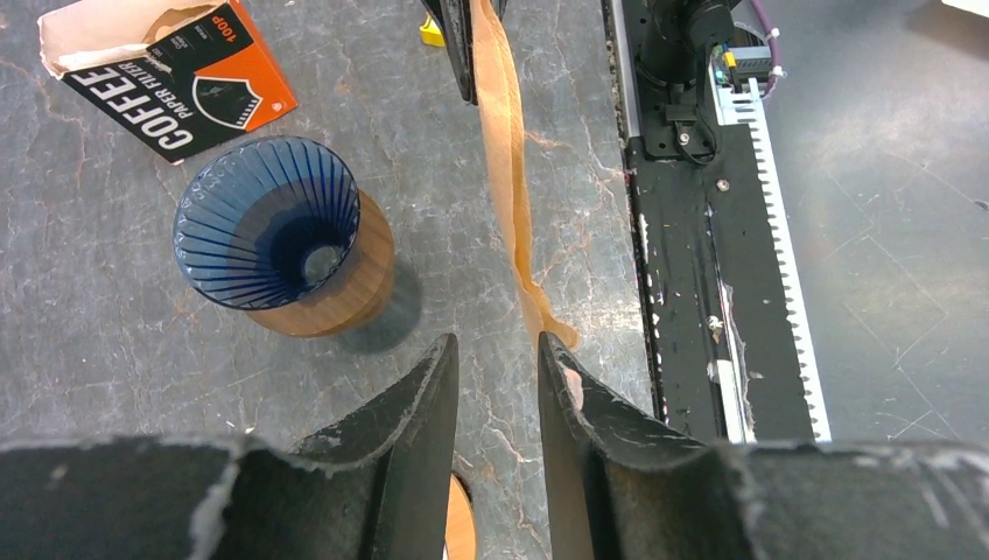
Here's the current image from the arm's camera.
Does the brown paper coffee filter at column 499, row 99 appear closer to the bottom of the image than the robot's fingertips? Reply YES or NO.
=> NO
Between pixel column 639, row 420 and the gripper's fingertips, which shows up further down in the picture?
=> pixel column 639, row 420
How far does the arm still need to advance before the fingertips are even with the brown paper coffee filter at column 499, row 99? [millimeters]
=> 29 millimeters
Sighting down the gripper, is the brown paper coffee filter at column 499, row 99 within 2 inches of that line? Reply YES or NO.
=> NO
